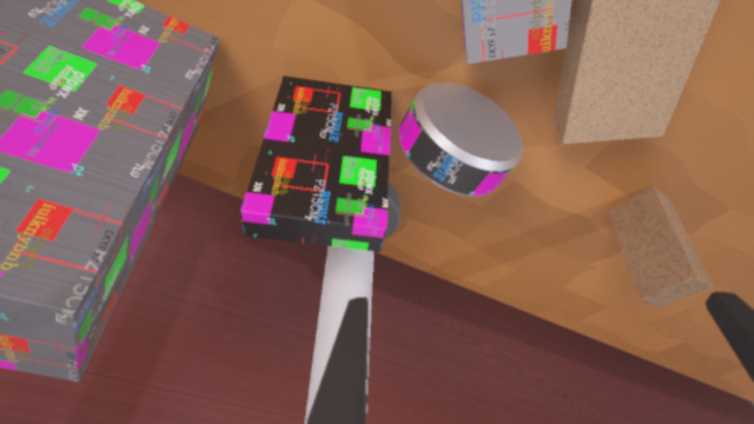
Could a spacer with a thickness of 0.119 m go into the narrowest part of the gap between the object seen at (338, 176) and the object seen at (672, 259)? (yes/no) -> Yes.
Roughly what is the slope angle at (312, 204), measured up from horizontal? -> 90 degrees.
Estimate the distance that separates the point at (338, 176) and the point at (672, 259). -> 0.285 m.
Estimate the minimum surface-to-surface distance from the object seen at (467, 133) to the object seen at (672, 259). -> 0.159 m.
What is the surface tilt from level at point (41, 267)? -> 90 degrees.
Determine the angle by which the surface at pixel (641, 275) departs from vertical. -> 0 degrees.
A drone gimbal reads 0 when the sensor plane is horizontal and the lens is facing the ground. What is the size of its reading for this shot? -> 50 degrees.
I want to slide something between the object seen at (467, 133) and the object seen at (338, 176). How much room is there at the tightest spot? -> 0.007 m.
